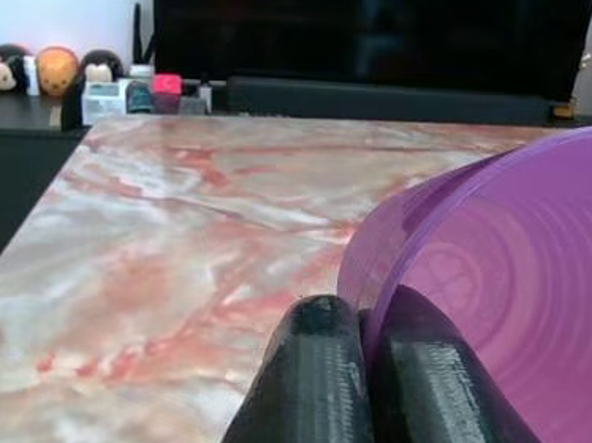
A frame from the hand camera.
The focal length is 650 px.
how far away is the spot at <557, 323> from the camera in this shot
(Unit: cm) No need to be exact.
15 centimeters

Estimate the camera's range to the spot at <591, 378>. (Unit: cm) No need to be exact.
14 centimeters

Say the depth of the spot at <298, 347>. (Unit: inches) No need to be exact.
3 inches

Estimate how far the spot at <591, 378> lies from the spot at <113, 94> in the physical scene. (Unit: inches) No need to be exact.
54 inches

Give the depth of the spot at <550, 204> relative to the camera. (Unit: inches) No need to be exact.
5 inches

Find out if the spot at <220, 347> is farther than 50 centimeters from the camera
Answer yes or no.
no

